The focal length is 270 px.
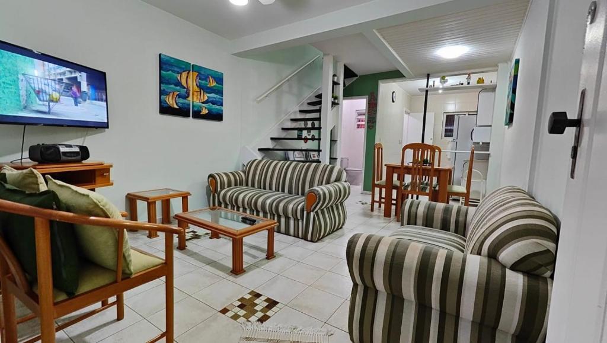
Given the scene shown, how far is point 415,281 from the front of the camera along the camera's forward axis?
106cm

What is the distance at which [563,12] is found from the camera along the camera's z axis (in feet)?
4.93

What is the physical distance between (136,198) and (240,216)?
1.17 metres

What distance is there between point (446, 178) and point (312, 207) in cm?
194

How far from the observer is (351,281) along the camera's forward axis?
1.99m

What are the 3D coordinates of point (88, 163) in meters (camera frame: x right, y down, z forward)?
(-1.83, -0.07, 2.30)

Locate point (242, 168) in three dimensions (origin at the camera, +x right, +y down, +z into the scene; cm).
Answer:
(-97, -5, 430)

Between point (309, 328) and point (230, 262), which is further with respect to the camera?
point (230, 262)

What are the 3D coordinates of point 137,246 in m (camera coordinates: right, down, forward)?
(-1.56, 0.70, 2.54)

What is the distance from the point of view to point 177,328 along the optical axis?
1.44m

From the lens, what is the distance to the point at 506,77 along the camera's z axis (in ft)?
14.3

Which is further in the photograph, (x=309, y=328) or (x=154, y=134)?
(x=154, y=134)

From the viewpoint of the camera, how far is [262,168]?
12.2 feet

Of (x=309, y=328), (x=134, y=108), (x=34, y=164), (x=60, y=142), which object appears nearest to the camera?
(x=309, y=328)

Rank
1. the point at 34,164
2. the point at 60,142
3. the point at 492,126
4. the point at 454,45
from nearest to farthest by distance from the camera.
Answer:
the point at 34,164
the point at 60,142
the point at 454,45
the point at 492,126

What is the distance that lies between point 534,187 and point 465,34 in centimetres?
249

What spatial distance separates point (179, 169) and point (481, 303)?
3387 millimetres

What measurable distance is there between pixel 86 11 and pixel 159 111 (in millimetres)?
1074

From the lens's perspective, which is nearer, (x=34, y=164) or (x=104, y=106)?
(x=34, y=164)

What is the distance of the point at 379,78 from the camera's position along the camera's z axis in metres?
5.43

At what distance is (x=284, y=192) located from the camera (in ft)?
11.3

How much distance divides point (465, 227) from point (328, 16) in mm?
2565

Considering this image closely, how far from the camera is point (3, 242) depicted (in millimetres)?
909
